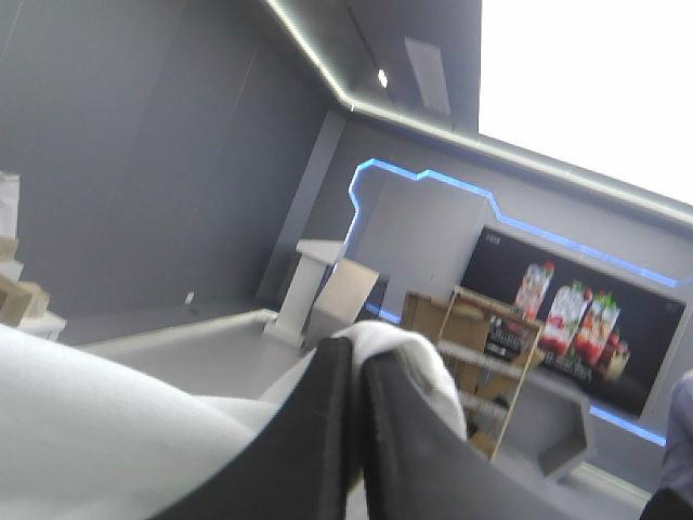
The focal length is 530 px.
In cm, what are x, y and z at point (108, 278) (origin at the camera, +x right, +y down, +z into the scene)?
(-184.3, 34.6, 420.0)

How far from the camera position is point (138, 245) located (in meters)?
4.360

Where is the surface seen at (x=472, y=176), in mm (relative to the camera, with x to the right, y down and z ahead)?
(1503, -691, 6316)

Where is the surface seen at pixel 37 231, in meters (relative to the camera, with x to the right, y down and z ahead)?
(-1.882, -0.020, 3.303)

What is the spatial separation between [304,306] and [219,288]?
1.102 m

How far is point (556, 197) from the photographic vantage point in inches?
232.07

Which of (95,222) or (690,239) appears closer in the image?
(95,222)

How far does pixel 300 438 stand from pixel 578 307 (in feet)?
20.230

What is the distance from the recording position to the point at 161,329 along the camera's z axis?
191.84 inches

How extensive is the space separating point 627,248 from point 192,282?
452.0 cm

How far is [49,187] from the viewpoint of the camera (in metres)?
3.241

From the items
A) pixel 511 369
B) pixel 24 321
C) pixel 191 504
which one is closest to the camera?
pixel 191 504

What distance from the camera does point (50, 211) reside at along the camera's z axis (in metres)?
3.334

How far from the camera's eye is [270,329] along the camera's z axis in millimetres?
6476

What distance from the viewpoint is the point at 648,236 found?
18.169 ft

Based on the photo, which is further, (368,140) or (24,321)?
(368,140)

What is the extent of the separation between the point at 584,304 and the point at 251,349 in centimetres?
348.6

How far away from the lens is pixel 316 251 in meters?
6.918

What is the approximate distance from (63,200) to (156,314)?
207.6 cm

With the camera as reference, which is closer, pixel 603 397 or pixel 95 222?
pixel 95 222

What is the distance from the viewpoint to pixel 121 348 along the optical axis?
4138 millimetres

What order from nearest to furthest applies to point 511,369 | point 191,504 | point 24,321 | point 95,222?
point 191,504 → point 24,321 → point 95,222 → point 511,369

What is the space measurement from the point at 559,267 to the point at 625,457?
6.520ft
